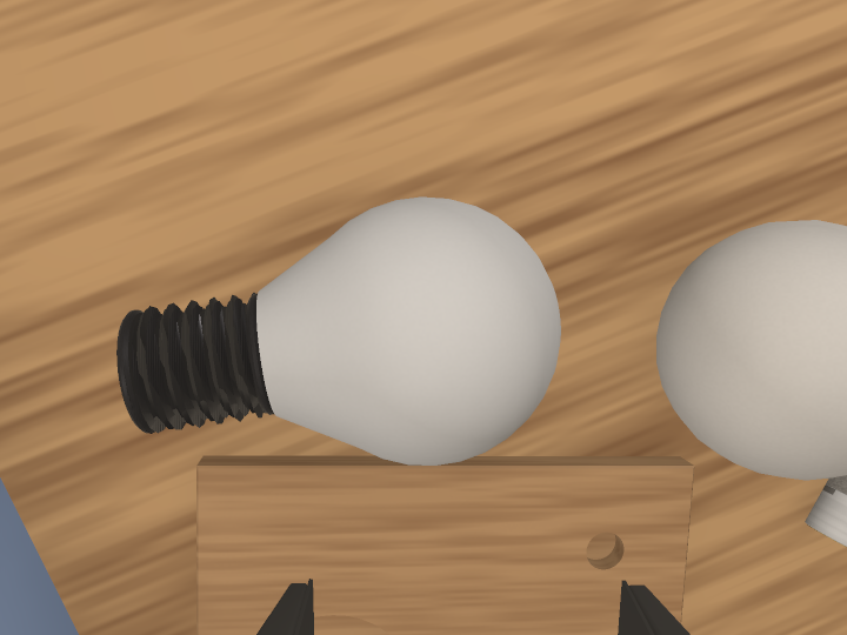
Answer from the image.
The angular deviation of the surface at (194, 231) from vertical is 90 degrees.
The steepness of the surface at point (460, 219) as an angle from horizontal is 58 degrees.
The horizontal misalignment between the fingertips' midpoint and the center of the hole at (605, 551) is 4.4 cm.
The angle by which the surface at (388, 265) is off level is 37 degrees.
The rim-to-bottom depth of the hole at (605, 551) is 0.5 cm.
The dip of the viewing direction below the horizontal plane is 81 degrees.
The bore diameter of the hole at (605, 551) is 1.0 cm.
